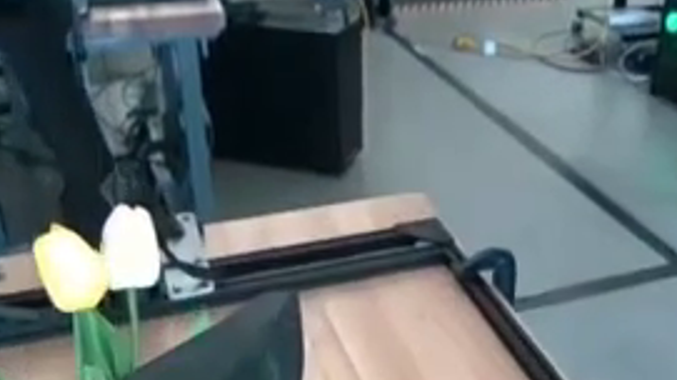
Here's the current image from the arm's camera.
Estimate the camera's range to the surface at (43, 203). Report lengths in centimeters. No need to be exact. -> 247
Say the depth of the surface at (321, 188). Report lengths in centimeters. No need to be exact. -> 291
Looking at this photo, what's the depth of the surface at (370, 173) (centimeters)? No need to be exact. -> 300
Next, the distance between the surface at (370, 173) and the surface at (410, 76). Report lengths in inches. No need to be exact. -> 40
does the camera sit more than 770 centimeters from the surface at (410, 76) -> No
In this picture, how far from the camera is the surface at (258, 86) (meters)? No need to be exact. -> 2.98
